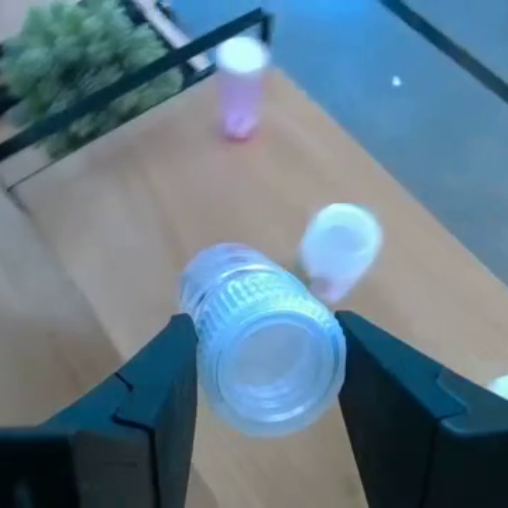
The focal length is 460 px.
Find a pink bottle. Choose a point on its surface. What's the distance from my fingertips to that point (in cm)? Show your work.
Where the fingertips would meet: at (270, 333), depth ≈ 10.9 cm
Pink bottle: at (242, 54), depth ≈ 25.2 cm
Ahead = object depth − fingertip depth = 25.2 − 10.9 = 14.3 cm
Right of the fingertips ≈ -0.2 cm
Down from the fingertips ≈ -12.9 cm
Total distance = √(ahead² + right² + down²) = √(14.3² + (-0.2)² + (-12.9)²) = 19.3 cm
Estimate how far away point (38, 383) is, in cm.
37.4
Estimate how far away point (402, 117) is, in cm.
153.3
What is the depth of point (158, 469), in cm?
6.5
